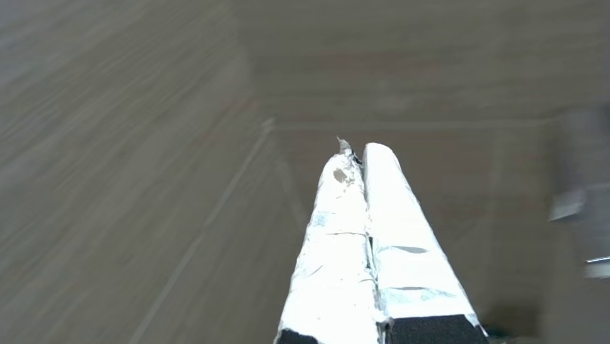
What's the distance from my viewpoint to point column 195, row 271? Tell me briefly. Point column 195, row 271 sits about 0.350 m away.
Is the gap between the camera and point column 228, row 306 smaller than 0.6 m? yes
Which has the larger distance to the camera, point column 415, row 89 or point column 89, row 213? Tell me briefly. Point column 415, row 89 is the farther one.
